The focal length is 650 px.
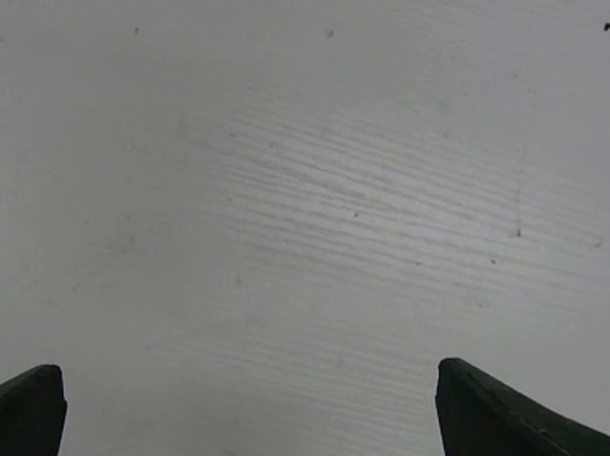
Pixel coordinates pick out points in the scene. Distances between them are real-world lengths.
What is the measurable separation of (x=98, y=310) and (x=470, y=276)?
0.166 metres

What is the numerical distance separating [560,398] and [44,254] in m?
0.239

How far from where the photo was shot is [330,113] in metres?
0.296

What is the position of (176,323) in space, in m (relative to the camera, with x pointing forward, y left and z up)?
(0.279, 0.056, -0.042)

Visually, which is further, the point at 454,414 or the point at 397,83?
the point at 397,83

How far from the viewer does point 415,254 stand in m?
0.292

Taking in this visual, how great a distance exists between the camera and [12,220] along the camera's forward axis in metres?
0.279

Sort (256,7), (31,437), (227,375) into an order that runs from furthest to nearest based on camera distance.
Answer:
(256,7) > (227,375) > (31,437)

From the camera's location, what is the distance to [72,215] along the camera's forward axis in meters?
0.282

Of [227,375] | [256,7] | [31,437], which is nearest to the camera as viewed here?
[31,437]

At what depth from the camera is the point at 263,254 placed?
28.6 cm

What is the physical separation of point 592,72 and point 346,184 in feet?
0.411

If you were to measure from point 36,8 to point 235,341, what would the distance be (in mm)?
173

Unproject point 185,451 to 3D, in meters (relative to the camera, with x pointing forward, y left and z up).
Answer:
(0.273, 0.053, -0.099)

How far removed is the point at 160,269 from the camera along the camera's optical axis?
0.282m

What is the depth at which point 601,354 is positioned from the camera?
29.3 cm

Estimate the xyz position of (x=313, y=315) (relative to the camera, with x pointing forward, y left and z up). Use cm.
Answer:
(28.5, -0.4, -3.9)

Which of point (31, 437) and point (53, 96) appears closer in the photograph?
point (31, 437)

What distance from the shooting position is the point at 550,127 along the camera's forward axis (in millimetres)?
304

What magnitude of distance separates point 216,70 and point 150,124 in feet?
0.124

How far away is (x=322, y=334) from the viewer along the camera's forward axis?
284mm

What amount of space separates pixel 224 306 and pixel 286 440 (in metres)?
0.065

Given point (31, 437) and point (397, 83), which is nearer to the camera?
point (31, 437)
